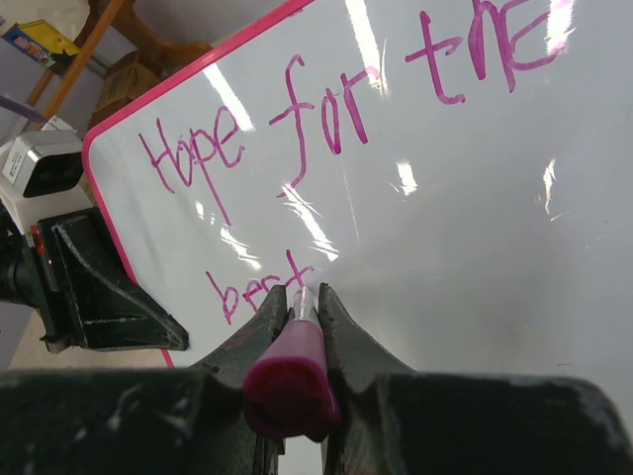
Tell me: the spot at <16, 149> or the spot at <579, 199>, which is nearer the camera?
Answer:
the spot at <579, 199>
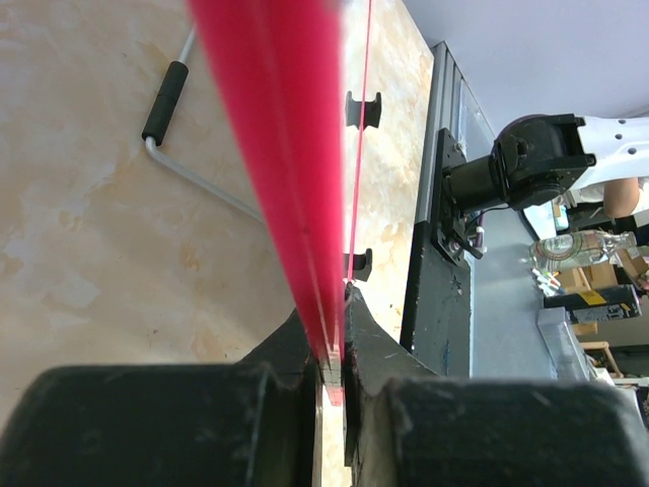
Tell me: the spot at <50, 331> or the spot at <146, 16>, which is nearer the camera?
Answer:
the spot at <50, 331>
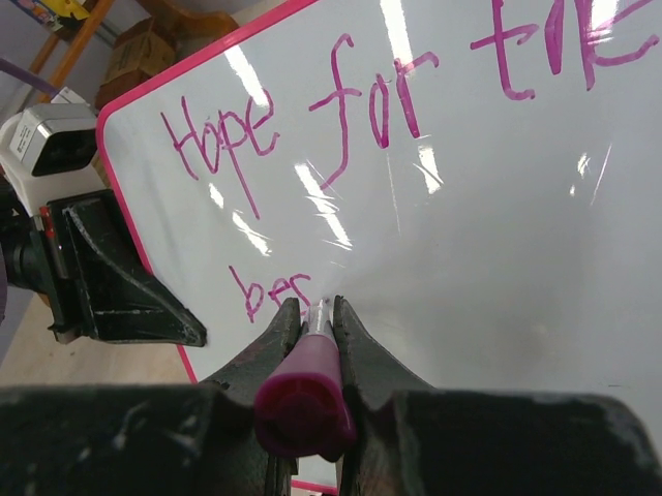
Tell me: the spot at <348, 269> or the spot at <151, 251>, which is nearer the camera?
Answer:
the spot at <348, 269>
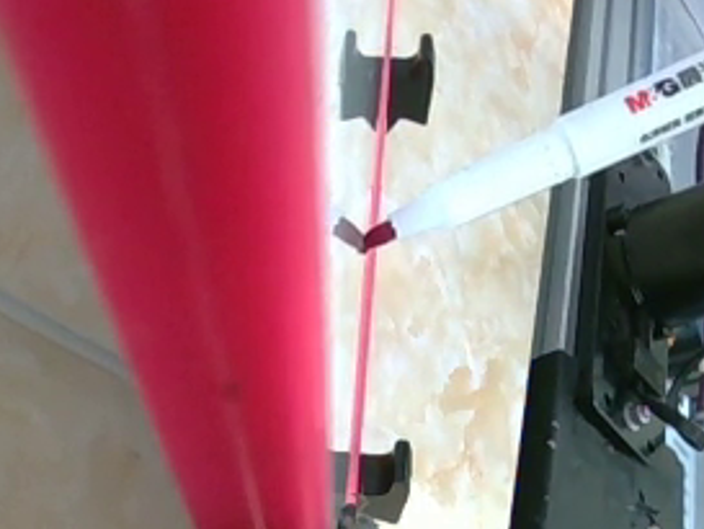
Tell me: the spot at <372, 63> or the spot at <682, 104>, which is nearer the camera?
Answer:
the spot at <682, 104>
